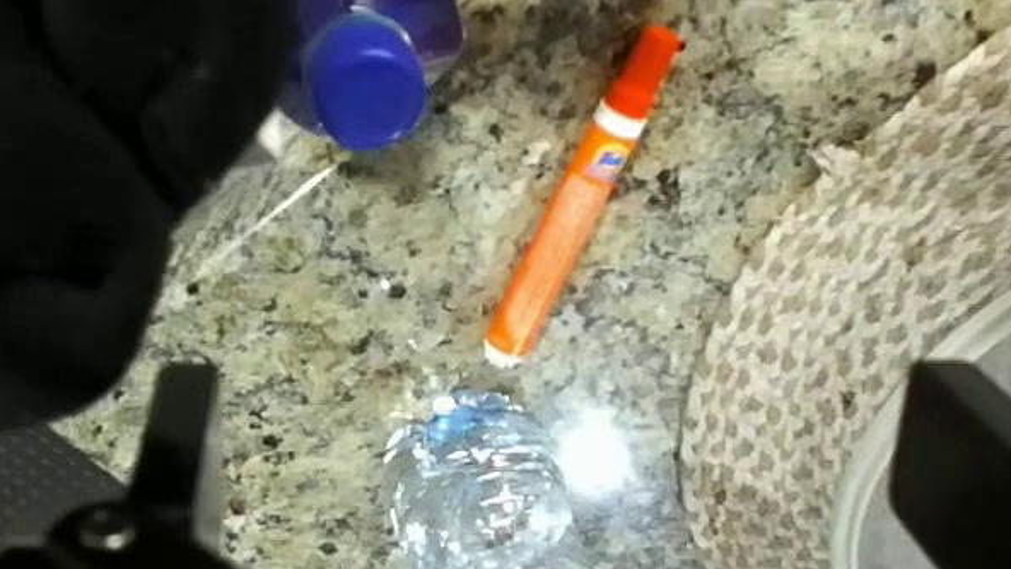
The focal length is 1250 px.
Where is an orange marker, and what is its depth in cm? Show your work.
Pixel: (619, 122)
Endpoints: (495, 365), (668, 29)
Size in pixels = sqrt((668 - 495)^2 + (365 - 29)^2) = 378 px
Real size ≈ 13.0 cm
Depth = focal length * real size / size in pixels = 1250 * 13.0 / 378 = 43.0 cm
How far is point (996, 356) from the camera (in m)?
0.454
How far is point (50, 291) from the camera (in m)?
0.142
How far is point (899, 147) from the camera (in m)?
0.428
